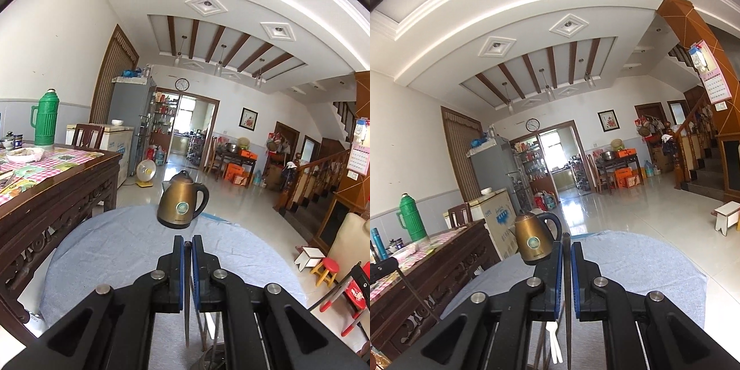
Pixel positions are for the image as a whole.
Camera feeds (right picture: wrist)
closer: the white utensil near 554,342 or the point at 630,146 - the white utensil near 554,342
depth reading for the point at 446,220 - 1.8 m
measured distance the white utensil near 554,342 to the point at 512,144 - 4.8 m
the point at 423,164 depth value - 1.8 m
